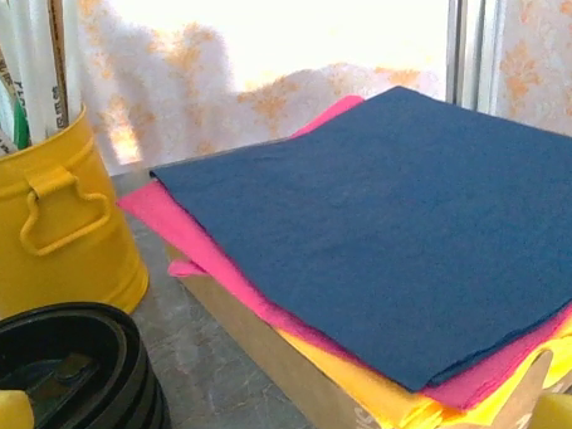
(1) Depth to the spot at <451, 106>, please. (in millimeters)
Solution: About 328 millimeters.
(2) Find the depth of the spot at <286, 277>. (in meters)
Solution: About 0.195 meters.
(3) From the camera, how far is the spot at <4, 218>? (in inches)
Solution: About 9.0 inches.
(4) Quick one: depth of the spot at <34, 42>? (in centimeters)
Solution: About 20.4 centimeters.
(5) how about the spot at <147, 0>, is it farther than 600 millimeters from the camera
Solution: No.
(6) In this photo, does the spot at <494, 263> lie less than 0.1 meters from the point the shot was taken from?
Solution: No.
